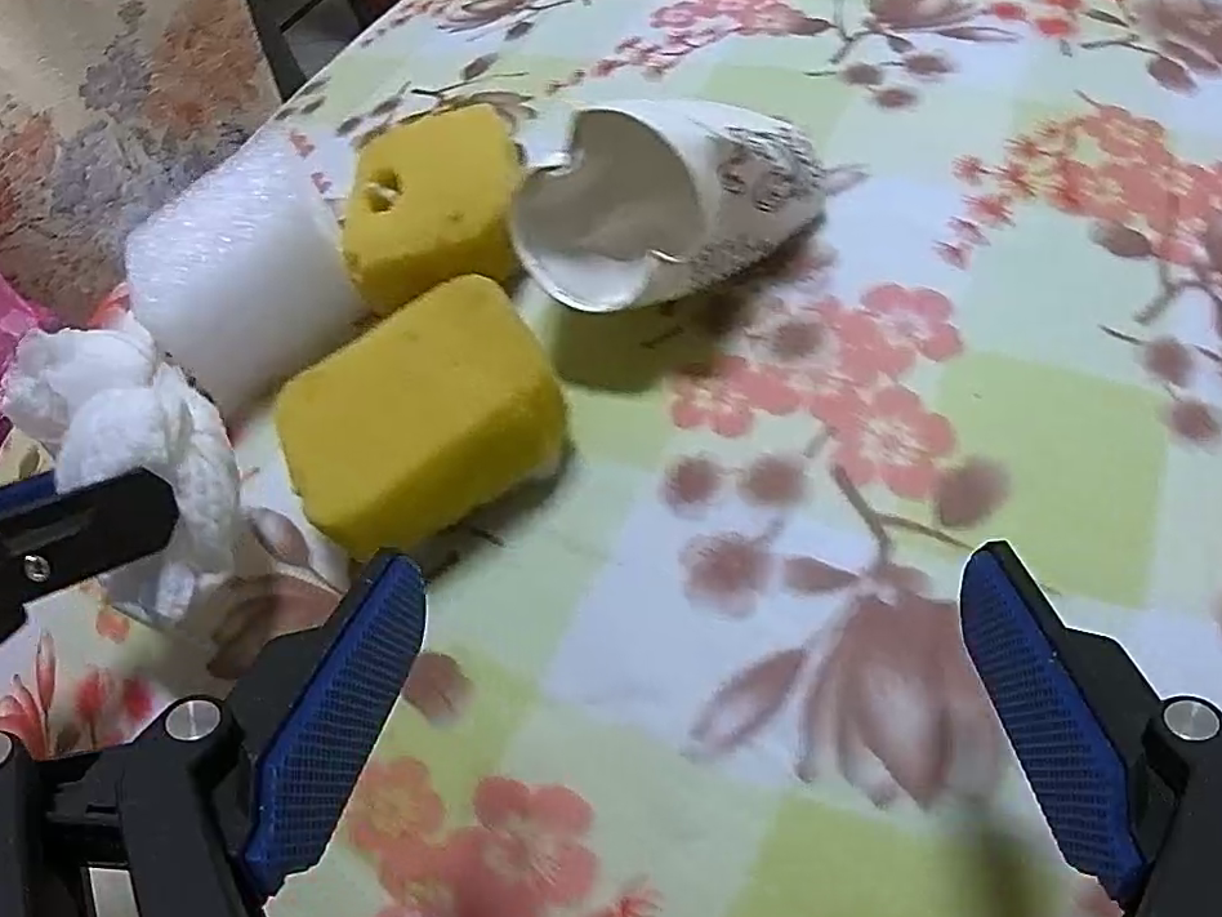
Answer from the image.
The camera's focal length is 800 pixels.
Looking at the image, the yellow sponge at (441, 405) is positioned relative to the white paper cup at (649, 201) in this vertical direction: down.
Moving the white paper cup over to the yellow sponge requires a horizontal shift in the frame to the left.
